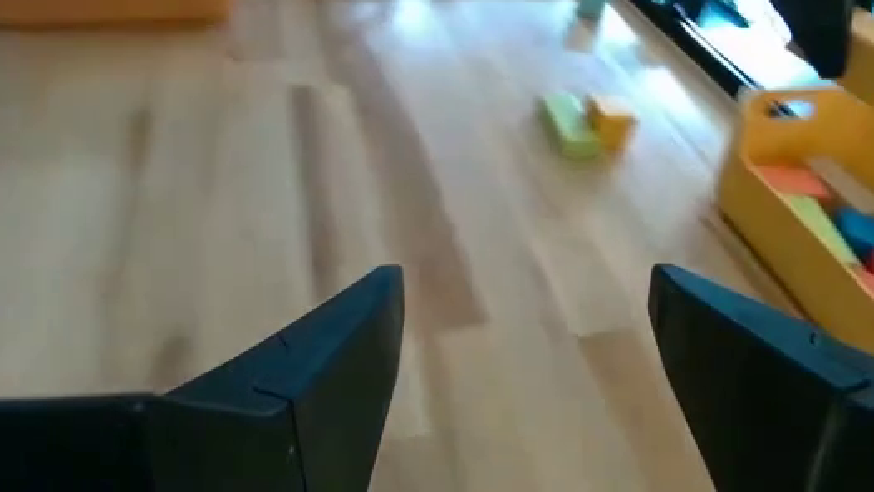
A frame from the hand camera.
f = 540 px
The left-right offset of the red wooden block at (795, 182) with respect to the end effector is 209 millimeters right.
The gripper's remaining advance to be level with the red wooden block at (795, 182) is 262 millimeters.
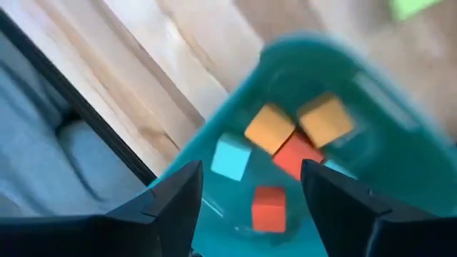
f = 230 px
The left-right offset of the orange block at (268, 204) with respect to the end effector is 21 millimeters right.
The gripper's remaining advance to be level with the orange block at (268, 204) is 73 millimeters.
